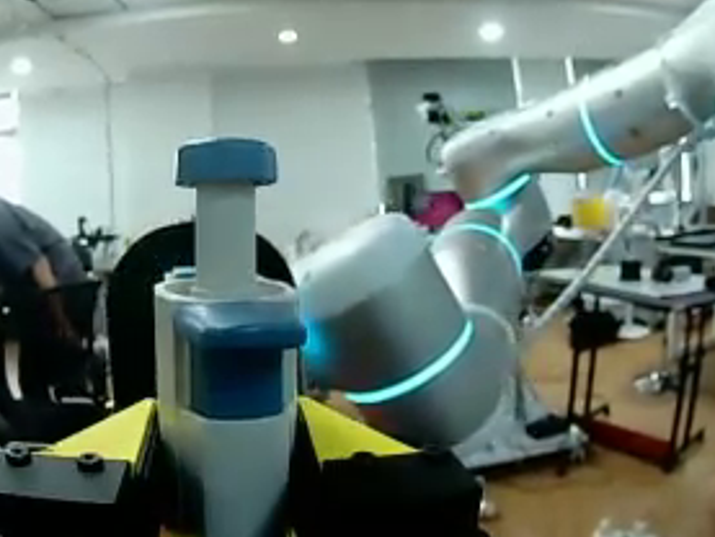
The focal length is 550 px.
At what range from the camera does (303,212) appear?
17.212 ft

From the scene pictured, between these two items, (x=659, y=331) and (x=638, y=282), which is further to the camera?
(x=659, y=331)

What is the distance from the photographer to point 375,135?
536.5cm

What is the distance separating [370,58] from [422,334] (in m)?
5.304

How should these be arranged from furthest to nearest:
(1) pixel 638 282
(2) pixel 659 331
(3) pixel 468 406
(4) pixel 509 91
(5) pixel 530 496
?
(4) pixel 509 91
(2) pixel 659 331
(1) pixel 638 282
(5) pixel 530 496
(3) pixel 468 406

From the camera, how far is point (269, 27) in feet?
13.075

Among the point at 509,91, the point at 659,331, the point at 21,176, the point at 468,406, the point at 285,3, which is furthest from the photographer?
the point at 509,91

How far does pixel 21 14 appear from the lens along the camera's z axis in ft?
9.871

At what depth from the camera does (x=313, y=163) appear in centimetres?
524.6

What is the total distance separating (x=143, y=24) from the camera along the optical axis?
3484 millimetres

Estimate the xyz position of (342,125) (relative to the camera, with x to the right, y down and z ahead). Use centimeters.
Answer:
(-12.9, -139.8, 528.0)

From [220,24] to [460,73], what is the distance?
2.763 meters

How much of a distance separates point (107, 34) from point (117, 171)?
5.452 ft

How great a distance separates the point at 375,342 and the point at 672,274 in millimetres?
2242

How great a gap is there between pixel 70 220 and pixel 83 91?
133.0 centimetres

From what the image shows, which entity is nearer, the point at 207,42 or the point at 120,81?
the point at 207,42

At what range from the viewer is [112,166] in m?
4.879

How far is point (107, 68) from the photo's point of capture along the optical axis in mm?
4398

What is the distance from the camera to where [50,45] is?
351.0 cm

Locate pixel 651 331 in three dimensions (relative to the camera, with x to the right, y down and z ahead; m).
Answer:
(2.415, 0.565, 3.983)

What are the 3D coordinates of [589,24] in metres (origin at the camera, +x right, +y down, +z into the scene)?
(2.270, -2.103, 4.406)

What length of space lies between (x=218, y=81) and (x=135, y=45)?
1.165 m

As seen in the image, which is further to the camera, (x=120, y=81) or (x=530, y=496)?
(x=120, y=81)
